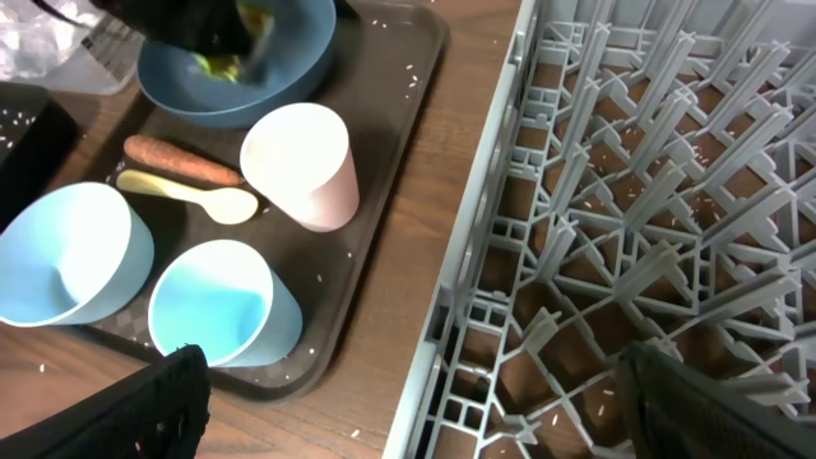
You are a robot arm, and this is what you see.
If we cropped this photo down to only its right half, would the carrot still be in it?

no

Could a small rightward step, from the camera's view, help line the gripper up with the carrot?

no

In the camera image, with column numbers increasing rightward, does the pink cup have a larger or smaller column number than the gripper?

smaller

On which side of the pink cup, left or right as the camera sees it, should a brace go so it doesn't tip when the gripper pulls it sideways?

right

